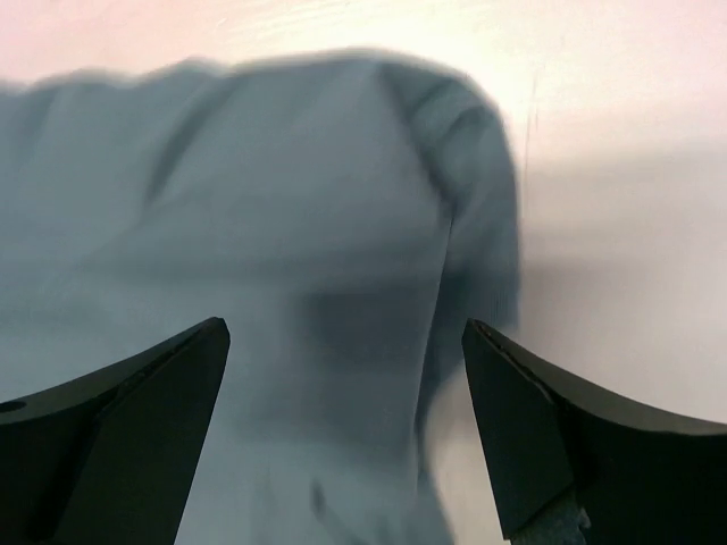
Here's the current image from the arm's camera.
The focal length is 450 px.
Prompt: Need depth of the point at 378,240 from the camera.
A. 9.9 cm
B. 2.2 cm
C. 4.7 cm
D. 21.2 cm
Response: D.

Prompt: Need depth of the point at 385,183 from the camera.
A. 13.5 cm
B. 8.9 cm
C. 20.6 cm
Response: C.

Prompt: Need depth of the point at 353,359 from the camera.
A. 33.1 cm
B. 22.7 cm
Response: B.

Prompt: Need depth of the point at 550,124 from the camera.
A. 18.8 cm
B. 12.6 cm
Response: A.

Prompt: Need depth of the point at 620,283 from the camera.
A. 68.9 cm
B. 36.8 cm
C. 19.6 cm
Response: C.

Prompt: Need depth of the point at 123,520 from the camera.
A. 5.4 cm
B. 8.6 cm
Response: B.

